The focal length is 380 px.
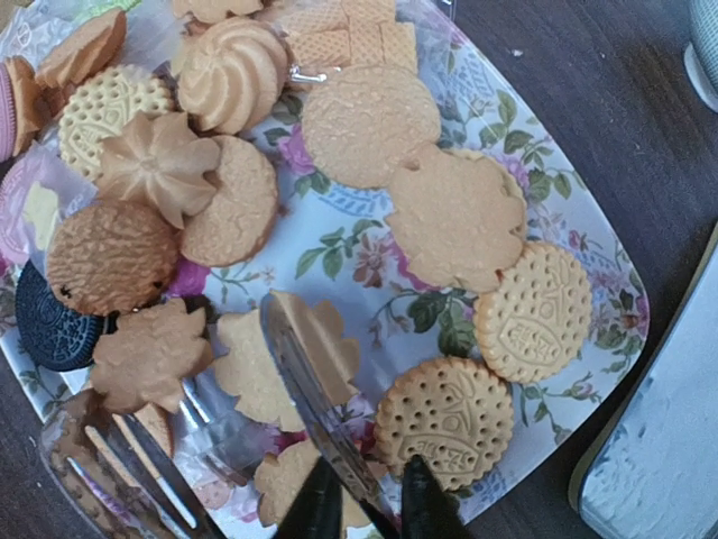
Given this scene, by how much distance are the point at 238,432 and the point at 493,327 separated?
0.296 feet

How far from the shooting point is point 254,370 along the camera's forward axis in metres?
0.107

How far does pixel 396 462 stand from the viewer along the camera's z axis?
0.112 metres

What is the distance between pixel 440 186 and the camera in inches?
4.22

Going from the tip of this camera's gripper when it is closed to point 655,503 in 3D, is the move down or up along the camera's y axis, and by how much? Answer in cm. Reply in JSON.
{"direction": "down", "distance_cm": 6.8}

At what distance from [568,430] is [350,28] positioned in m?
0.158

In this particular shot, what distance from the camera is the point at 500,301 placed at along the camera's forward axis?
0.357ft

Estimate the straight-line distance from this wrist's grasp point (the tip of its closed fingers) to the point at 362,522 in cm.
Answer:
3.5

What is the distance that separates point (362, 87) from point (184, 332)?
0.090 meters

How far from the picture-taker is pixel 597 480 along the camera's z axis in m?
0.126

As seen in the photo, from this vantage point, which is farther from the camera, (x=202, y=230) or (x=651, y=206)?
(x=651, y=206)

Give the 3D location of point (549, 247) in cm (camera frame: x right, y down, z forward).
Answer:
(5.9, -0.6, 11.2)

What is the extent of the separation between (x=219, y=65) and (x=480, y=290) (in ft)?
0.344

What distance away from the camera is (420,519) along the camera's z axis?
0.064 metres

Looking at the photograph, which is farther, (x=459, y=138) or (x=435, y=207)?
(x=459, y=138)

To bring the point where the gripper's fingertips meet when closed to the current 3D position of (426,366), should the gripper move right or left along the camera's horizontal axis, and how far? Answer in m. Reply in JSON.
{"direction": "right", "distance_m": 0.018}

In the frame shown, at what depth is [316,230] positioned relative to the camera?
123mm

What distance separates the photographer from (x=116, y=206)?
0.299 ft

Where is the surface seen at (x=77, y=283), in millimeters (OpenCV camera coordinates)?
(-83, 5, 88)

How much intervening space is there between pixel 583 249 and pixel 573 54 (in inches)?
3.76

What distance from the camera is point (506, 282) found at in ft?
0.356

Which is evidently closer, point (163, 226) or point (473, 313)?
point (163, 226)

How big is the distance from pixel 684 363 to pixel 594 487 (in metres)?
0.075

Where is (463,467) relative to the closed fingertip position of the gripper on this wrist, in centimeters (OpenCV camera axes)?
(3.2, 1.3, 2.1)

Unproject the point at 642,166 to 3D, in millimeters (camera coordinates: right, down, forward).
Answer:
(130, -47, 141)
